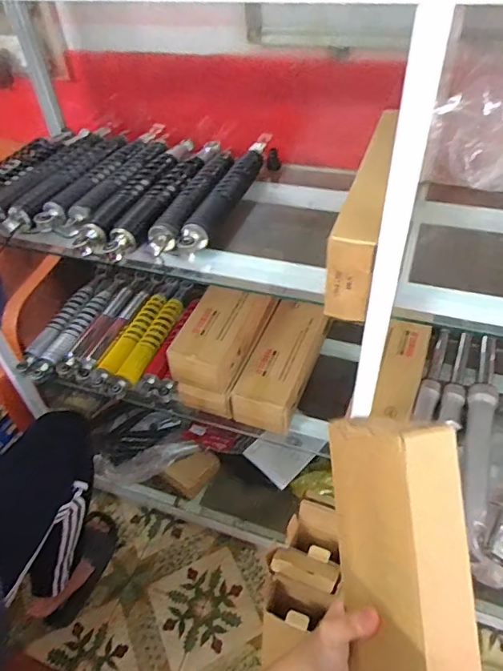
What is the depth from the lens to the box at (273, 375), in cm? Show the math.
Edges: (306, 302), (253, 427)
True size parallel to the image plane ≈ 27.1 cm
Apparent size = √((306 - 253)² + (427 - 302)²) = 136 px
Focal length ≈ 480 px
Depth = focal length × true size / apparent size = 480 × 27.1 / 136 = 95.6 cm
